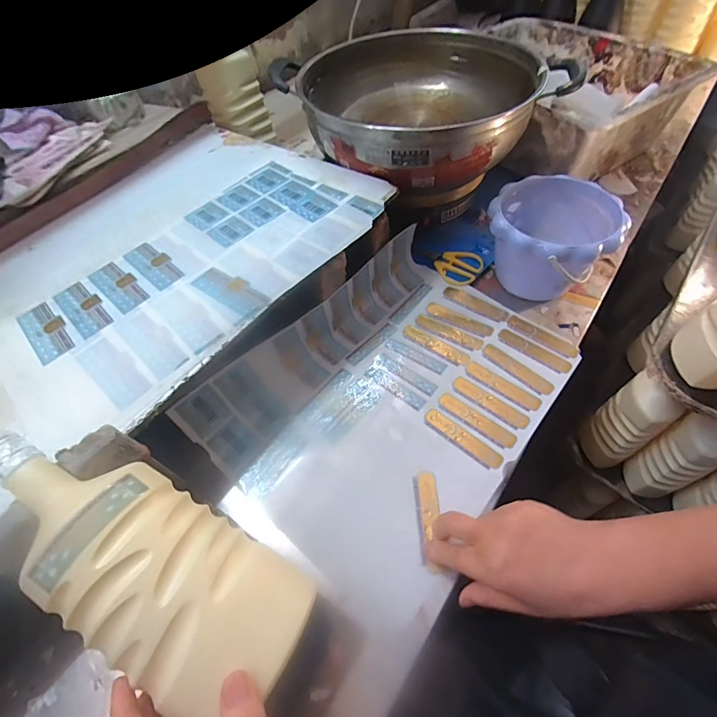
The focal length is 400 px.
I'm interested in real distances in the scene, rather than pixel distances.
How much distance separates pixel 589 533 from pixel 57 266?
627 millimetres

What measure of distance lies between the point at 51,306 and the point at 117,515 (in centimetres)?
29.9

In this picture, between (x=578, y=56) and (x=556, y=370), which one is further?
(x=578, y=56)

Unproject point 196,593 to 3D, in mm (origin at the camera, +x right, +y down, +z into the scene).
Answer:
(-103, 150, 252)

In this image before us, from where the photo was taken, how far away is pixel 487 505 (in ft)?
1.297

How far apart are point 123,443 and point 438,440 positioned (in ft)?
1.002

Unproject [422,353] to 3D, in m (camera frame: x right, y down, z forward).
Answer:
(0.084, -0.007, 0.516)

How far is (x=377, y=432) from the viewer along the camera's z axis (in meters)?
0.453

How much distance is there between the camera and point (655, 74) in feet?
2.310

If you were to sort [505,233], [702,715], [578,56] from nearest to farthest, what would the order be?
[702,715] < [505,233] < [578,56]

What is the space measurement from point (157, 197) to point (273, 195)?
17.0 centimetres

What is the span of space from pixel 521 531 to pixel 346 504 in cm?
17.5

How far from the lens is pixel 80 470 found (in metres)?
0.297

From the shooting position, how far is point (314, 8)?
1009 millimetres

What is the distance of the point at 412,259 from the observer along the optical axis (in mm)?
595

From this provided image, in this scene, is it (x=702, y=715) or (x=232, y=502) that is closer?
(x=702, y=715)

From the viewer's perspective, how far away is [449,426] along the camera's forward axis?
0.450m

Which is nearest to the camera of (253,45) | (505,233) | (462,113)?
(505,233)

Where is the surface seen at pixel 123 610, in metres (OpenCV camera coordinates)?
(-0.145, 0.156, 0.245)

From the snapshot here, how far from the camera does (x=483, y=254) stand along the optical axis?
60.9cm

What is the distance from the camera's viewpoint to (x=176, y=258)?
464mm

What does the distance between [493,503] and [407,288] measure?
1.035ft

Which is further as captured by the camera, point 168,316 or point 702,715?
point 168,316
